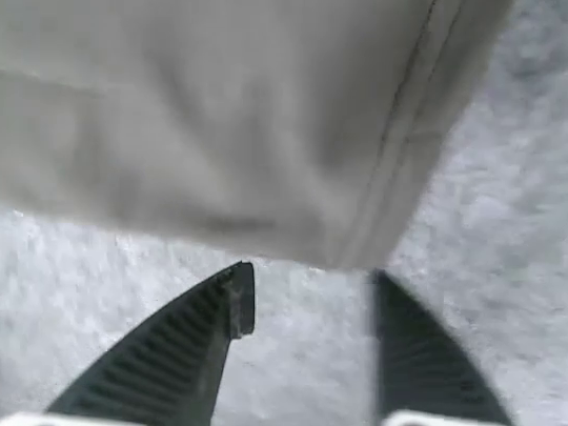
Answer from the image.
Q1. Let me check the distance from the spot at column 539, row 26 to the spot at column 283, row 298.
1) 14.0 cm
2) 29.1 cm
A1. 1

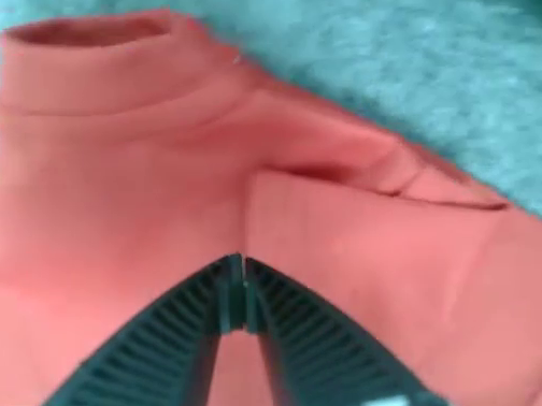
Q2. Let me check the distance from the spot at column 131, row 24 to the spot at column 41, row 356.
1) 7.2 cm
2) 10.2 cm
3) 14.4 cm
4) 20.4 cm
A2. 2

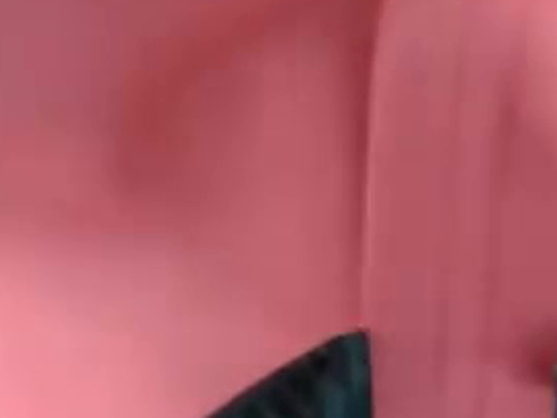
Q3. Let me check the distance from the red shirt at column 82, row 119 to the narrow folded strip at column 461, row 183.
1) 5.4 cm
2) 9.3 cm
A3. 1

